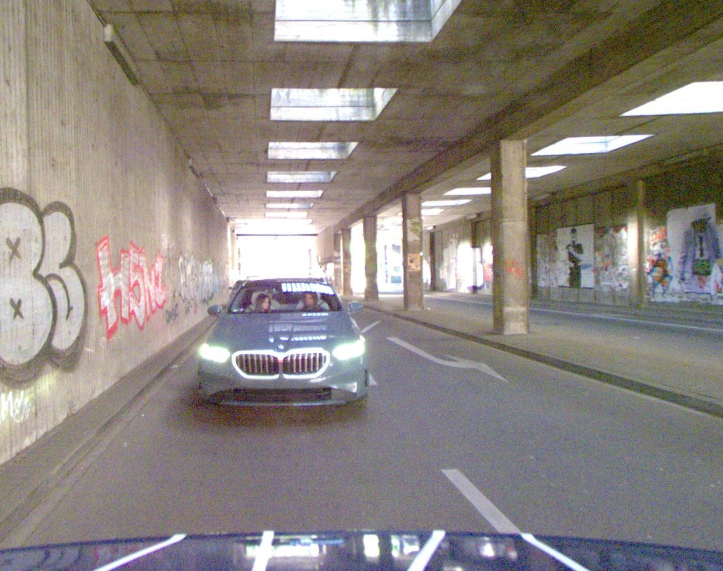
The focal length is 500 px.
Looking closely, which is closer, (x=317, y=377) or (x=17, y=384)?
(x=17, y=384)

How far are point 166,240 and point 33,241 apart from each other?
21.3 feet

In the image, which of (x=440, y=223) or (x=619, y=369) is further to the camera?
(x=440, y=223)

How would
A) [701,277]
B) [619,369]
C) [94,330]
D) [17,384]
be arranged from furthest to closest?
[701,277] > [619,369] > [94,330] > [17,384]

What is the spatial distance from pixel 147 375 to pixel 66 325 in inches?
121

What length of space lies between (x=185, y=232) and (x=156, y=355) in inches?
194

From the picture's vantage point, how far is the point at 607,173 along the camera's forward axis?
65.8 ft

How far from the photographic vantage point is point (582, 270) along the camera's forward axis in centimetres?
2334

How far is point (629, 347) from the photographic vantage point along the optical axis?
445 inches

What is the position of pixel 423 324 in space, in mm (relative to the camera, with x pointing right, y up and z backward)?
(1548, -1087, -14771)

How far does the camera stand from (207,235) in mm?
18257

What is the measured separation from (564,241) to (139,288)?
2081 cm

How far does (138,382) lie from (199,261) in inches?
363

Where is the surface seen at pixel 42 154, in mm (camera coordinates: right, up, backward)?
(-3120, 1282, -4401)

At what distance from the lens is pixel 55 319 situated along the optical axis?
4.62 meters

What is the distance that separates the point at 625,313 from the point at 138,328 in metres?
16.7

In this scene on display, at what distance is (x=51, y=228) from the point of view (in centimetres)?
452

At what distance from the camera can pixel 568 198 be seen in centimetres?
2378

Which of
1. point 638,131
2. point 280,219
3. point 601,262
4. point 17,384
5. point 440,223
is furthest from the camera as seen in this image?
point 440,223

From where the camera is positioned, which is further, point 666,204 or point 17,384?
point 666,204

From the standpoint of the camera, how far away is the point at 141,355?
8.04 meters

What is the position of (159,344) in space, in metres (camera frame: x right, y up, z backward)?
(-4.06, -1.16, -9.38)

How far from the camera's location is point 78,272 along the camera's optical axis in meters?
5.28
